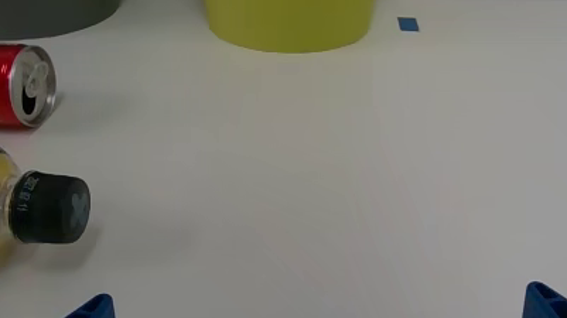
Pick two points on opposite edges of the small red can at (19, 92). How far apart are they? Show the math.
Actual span ≈ 5.1 cm
Endpoints: (19, 44), (19, 126)
Apparent span = 126 - 44 = 82 px
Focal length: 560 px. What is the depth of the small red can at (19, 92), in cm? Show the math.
Depth = focal length × actual span / apparent span = 560 × 5.1 / 82 = 34.8 cm
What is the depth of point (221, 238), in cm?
28.3
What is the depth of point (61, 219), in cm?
23.5
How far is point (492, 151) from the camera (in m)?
0.36
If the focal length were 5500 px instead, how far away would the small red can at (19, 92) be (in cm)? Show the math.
Depth = focal length × actual span / apparent span = 5500 × 5.1 / 82 = 342.1 cm
